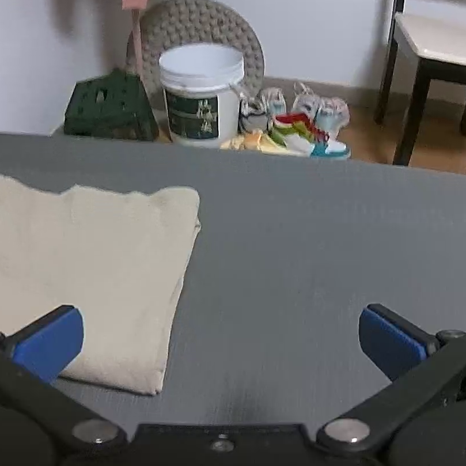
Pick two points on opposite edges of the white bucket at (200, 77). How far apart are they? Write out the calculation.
True size ≈ 20.3 cm
Opposite edges: (165, 95), (238, 95)
Apparent size = 238 − 165 = 73 px
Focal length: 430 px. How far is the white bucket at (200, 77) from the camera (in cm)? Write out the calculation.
Depth = focal length × true size ÷ apparent size = 430 × 20.3 ÷ 73 = 119.6 cm
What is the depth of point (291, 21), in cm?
136.4
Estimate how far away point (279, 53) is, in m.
1.445
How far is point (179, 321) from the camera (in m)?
0.273
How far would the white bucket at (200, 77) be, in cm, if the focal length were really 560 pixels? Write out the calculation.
Depth = focal length × true size ÷ apparent size = 560 × 20.3 ÷ 73 = 155.7 cm
